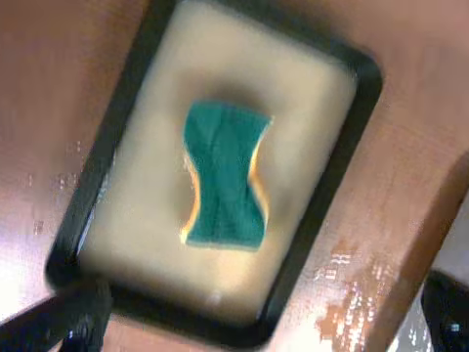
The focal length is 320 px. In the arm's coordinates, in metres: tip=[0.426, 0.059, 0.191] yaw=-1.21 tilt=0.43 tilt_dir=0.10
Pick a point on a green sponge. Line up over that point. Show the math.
Green sponge: pixel (223, 132)
Going straight down, the gripper lands at: (244, 208)
Offset right in the image: about -0.017 m
Offset up in the image: about 0.062 m
Image right, in the arm's axes = (cos(yaw), sin(yaw)) = (cos(-1.21), sin(-1.21)) = (0.353, -0.936)
Image up, in the arm's axes = (-sin(yaw), cos(yaw)) = (0.936, 0.353)
Move = offset right * image right + offset up * image up = -0.017 * (0.353, -0.936) + 0.062 * (0.936, 0.353) = (0.052, 0.038) m
New position = tip + move = (0.426, 0.059) + (0.052, 0.038) = (0.478, 0.097) m
Length of the move = sqrt(0.052^2 + 0.038^2) = 0.064 m
Already lined up (within 0.02 m)? 0.064 >= 0.02, so no
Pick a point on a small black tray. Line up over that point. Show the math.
Small black tray: pixel (143, 307)
Going straight down, the gripper lands at: (244, 208)
Offset right in the image: about -0.089 m
Offset up in the image: about -0.091 m
Image right, in the arm's axes = (cos(yaw), sin(yaw)) = (cos(-1.21), sin(-1.21)) = (0.353, -0.936)
Image up, in the arm's axes = (-sin(yaw), cos(yaw)) = (0.936, 0.353)
Move = offset right * image right + offset up * image up = -0.089 * (0.353, -0.936) + (-0.091) * (0.936, 0.353) = (-0.117, 0.051) m
New position = tip + move = (0.426, 0.059) + (-0.117, 0.051) = (0.309, 0.110) m
Length of the move = sqrt((-0.117)^2 + 0.051^2) = 0.128 m
Already lined up (within 0.02 m)? 0.128 >= 0.02, so no
